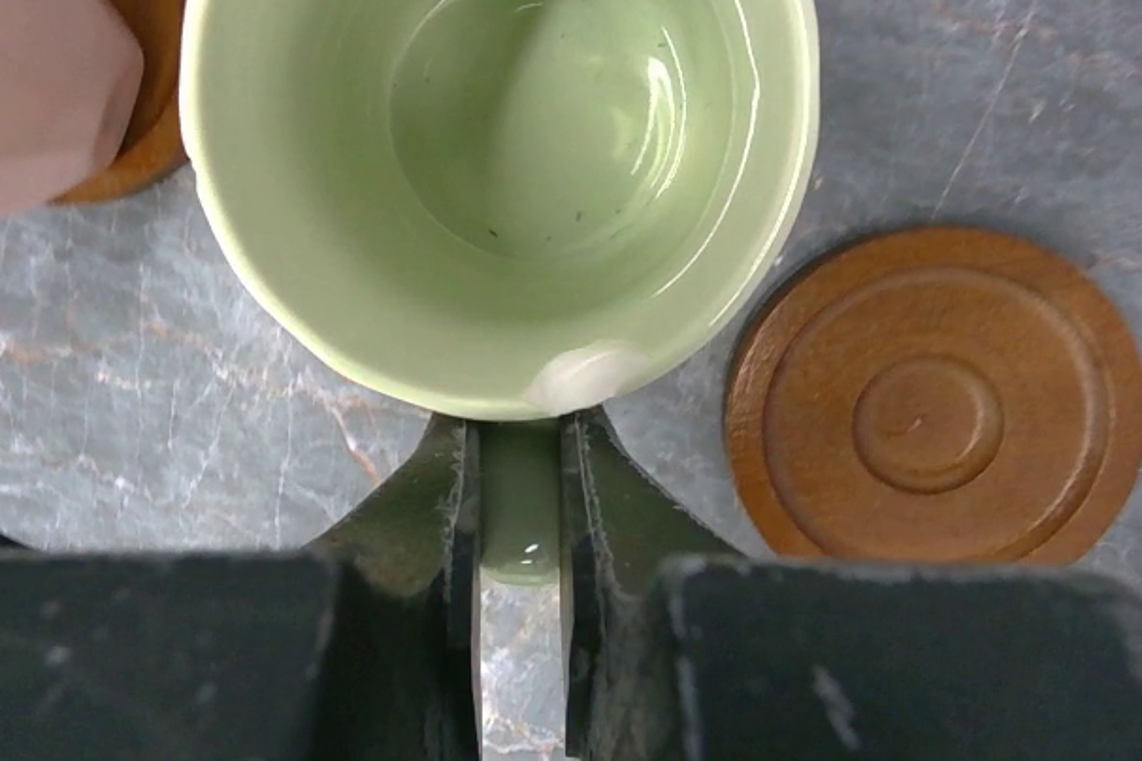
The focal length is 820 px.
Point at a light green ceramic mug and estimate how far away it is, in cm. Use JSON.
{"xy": [505, 119], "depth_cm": 15.5}
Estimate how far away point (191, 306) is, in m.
0.25
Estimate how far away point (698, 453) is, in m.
0.24
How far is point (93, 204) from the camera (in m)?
0.25
